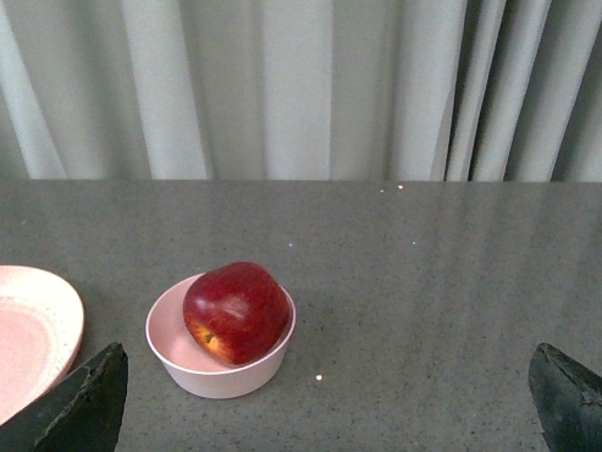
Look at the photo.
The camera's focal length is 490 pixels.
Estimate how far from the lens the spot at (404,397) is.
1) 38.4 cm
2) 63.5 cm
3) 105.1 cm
1) 38.4 cm
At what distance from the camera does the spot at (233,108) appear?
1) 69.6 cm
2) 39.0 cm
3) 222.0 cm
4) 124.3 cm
1) 69.6 cm
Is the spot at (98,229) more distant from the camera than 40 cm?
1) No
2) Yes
2) Yes
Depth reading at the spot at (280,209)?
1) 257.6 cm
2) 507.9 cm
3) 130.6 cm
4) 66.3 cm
4) 66.3 cm
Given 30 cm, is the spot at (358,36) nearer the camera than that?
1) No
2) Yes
1) No
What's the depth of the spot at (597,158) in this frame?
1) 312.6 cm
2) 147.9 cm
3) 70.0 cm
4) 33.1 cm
3) 70.0 cm
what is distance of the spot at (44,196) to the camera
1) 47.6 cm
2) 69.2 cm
2) 69.2 cm
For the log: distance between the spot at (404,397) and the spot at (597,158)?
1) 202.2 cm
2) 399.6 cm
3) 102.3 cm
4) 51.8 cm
4) 51.8 cm
